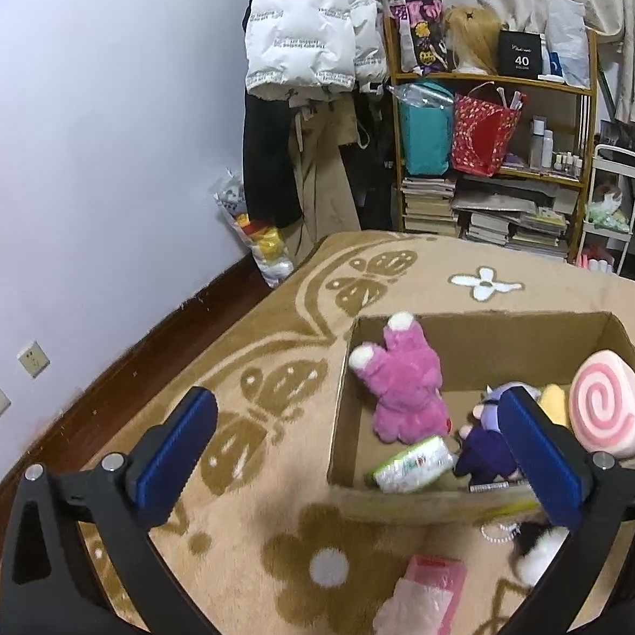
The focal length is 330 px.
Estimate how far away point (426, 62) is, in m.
0.892
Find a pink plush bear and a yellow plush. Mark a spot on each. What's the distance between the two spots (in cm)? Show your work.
Pink plush bear: at (403, 375), depth ≈ 23.7 cm
Yellow plush: at (555, 402), depth ≈ 21.4 cm
Difference in the image plane ≈ 12.2 cm
Depth difference = 23.7 − 21.4 = 2.3 cm
Distance = √(difference in the image plane² + depth difference²) = √(12.2² + 2.3²) = 12.4 cm
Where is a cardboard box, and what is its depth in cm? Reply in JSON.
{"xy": [484, 349], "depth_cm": 28.0}
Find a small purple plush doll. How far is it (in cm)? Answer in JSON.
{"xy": [486, 458], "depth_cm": 23.9}
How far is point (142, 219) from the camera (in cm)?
90.0
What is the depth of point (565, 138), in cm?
100.1
